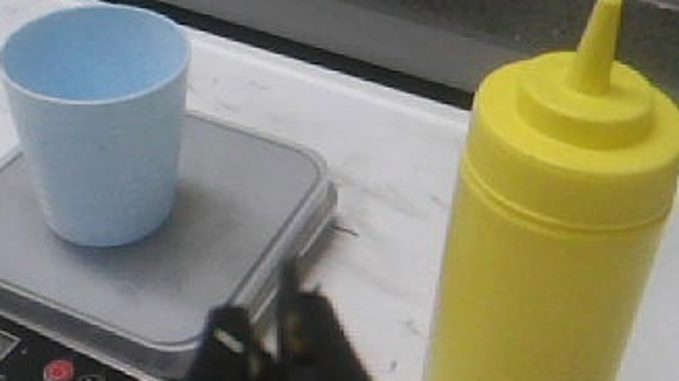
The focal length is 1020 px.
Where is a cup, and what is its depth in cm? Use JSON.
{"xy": [96, 73], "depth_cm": 43.2}
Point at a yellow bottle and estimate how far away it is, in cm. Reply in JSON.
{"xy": [577, 144], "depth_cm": 28.7}
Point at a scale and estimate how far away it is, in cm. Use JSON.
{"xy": [26, 352], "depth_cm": 40.3}
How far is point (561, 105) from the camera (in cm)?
28.9
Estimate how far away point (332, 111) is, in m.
0.589
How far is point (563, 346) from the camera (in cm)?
31.6
